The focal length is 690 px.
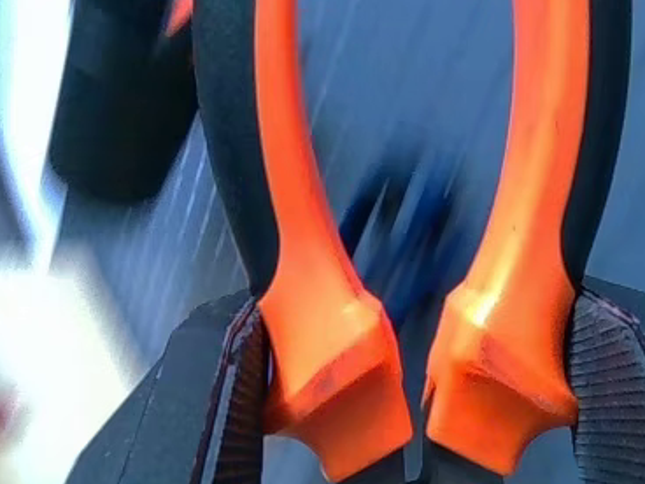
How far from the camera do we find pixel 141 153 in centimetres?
35.0

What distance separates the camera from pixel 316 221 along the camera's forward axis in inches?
3.36

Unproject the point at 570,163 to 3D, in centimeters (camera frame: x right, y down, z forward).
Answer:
(3.0, -0.9, 8.2)

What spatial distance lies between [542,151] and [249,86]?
36 mm

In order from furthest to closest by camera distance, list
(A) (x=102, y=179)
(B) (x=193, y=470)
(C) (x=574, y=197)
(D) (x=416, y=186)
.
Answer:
(A) (x=102, y=179), (D) (x=416, y=186), (C) (x=574, y=197), (B) (x=193, y=470)

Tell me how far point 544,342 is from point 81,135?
30.9cm

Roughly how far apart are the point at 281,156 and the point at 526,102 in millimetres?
31

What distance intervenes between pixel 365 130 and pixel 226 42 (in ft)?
0.875

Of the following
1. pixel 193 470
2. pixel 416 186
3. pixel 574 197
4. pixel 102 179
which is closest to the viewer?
pixel 193 470

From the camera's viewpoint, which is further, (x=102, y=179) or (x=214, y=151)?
(x=102, y=179)

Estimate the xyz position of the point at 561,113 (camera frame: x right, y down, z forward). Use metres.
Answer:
(0.029, -0.015, 0.082)

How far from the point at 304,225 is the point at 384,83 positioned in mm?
260

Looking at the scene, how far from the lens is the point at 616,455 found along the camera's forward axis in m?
0.077

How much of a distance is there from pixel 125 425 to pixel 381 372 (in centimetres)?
3.2

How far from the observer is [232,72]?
0.265 ft

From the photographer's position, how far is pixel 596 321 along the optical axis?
0.083 meters

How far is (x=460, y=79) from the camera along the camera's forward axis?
0.295 metres

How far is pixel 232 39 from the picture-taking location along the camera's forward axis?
8.0 cm

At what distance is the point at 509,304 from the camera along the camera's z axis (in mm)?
84

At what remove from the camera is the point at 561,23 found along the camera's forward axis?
0.264 feet

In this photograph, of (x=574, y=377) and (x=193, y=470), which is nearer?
(x=193, y=470)

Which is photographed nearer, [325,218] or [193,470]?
[193,470]

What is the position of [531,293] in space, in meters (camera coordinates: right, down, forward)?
(0.026, 0.006, 0.084)
